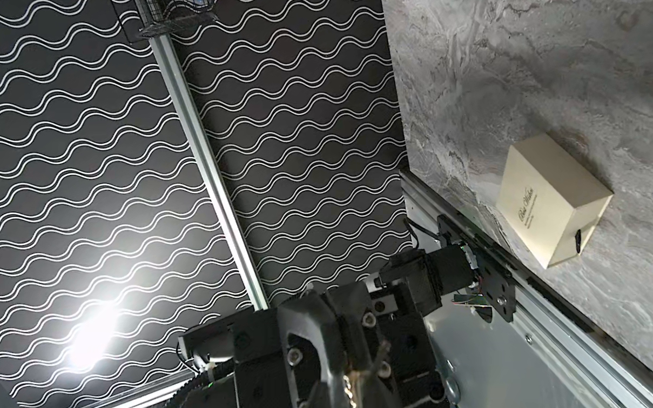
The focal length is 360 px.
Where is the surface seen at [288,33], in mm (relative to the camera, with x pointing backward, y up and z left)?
(-676, 298, 69)

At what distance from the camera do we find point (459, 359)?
2.504ft

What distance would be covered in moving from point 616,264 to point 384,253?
608mm

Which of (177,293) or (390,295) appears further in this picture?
(177,293)

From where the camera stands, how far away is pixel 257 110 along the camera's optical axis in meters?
0.711

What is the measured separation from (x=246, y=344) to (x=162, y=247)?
64.6 centimetres

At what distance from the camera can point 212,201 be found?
726 millimetres

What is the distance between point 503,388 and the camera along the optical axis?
0.578 meters

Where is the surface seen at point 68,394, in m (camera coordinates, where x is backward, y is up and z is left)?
(-0.842, -0.387, 0.560)

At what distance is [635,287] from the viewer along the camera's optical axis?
26.6 cm

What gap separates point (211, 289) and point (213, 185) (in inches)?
9.26

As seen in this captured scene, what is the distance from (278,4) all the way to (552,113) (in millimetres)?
527

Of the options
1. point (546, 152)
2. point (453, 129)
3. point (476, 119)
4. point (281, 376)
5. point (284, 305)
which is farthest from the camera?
point (453, 129)

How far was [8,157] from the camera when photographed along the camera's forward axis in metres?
0.662

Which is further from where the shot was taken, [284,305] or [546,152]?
[546,152]

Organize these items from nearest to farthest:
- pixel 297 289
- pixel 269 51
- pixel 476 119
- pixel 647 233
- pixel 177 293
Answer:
pixel 647 233 < pixel 476 119 < pixel 269 51 < pixel 177 293 < pixel 297 289

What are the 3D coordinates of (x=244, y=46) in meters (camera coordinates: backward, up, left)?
(-0.670, 0.270, 0.148)

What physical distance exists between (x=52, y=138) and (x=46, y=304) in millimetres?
317

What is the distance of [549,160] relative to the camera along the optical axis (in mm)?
294

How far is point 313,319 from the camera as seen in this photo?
13.7 centimetres

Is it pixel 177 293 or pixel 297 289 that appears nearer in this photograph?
pixel 177 293

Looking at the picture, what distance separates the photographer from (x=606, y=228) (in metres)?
0.278

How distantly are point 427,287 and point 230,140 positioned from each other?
45.1cm
